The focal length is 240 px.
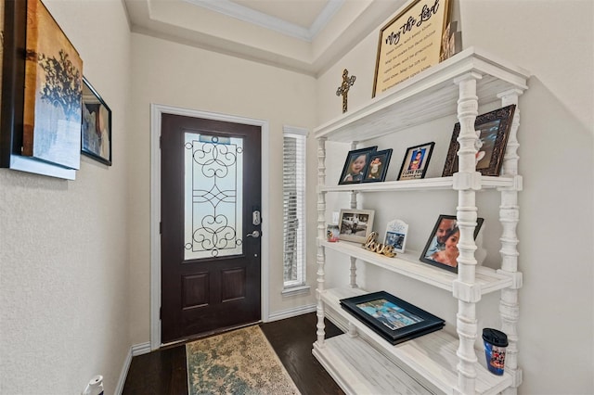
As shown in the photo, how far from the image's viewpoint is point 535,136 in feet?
3.61

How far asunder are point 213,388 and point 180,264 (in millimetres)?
1043

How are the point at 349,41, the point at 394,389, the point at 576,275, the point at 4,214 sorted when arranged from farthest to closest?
the point at 349,41 → the point at 394,389 → the point at 576,275 → the point at 4,214

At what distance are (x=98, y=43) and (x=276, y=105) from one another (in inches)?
63.3

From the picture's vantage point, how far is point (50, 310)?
31.5 inches

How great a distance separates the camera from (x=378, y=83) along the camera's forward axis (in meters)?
1.85

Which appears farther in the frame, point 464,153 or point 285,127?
point 285,127

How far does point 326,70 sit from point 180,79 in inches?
60.6

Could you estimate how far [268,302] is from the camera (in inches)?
101

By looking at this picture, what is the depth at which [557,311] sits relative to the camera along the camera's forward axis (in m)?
1.03

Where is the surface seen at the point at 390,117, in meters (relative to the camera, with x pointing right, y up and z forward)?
(0.60, 0.51, 1.53)

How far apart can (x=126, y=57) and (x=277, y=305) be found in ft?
8.73

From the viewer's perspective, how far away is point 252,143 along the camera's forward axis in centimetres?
253

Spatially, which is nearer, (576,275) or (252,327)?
(576,275)

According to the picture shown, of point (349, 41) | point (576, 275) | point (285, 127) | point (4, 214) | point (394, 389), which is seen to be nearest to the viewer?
point (4, 214)

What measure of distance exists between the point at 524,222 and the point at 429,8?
4.58ft

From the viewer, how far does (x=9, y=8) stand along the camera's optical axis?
0.59 metres

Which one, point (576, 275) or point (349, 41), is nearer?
point (576, 275)

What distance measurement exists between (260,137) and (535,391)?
2.59 metres

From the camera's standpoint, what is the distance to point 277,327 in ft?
8.03

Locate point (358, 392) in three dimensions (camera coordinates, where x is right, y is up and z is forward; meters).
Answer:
(0.39, -1.24, 1.53)

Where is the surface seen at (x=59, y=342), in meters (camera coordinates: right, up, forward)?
(-0.84, -0.52, 0.85)

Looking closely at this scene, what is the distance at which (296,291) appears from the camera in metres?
2.72
